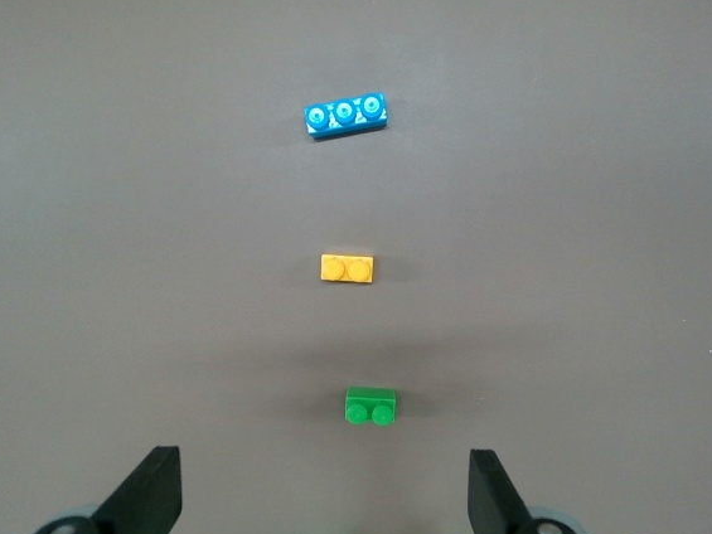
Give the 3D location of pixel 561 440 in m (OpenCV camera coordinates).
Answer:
(0.277, 0.234, 0.650)

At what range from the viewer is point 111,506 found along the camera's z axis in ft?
0.38

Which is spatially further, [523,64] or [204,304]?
[204,304]

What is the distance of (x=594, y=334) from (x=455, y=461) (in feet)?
0.82

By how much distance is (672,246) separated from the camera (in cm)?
61.1

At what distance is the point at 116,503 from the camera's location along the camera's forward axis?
11.4 centimetres

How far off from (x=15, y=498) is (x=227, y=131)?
60.7cm

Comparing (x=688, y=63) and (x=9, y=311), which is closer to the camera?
(x=688, y=63)

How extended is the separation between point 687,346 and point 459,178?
371 millimetres

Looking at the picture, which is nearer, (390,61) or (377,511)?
(390,61)

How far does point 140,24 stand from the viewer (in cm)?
60.2

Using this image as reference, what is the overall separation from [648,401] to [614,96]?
0.40m

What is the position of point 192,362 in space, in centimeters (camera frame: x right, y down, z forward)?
(-22.1, 12.9, 65.7)

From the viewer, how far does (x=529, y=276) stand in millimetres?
623

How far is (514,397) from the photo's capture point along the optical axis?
0.65 m

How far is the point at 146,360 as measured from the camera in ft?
2.16

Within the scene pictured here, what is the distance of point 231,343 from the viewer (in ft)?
2.14

